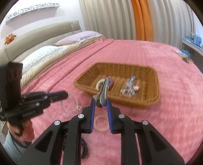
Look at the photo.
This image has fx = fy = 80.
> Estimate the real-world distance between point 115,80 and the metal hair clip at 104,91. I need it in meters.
~0.205 m
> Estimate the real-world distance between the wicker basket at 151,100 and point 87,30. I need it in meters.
~2.395 m
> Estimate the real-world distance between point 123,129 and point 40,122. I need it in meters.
~0.325 m
